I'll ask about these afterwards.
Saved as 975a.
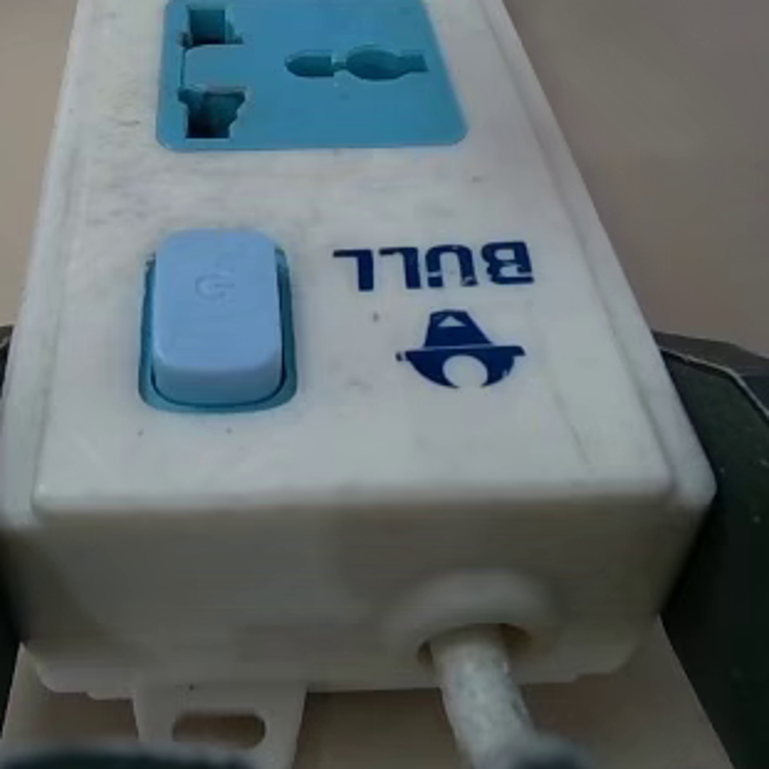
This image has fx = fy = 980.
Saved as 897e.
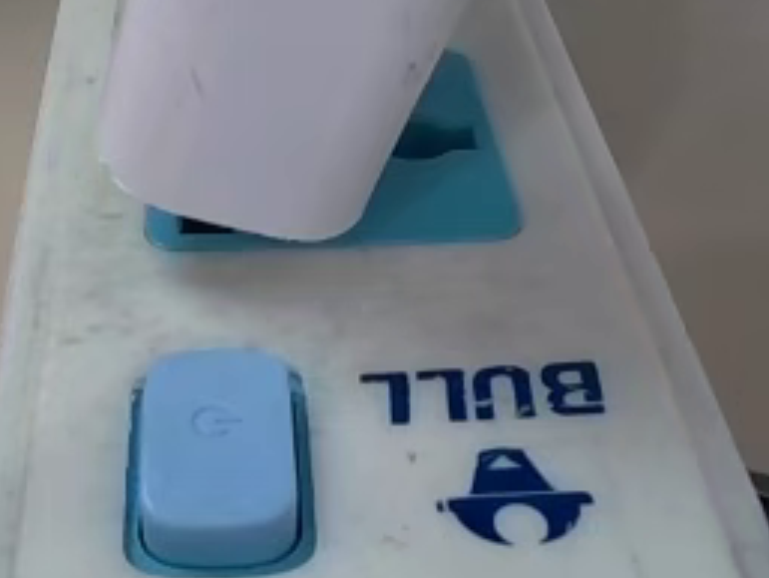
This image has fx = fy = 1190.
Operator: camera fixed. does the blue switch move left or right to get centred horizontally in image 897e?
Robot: Right
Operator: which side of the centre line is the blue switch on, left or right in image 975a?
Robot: Left
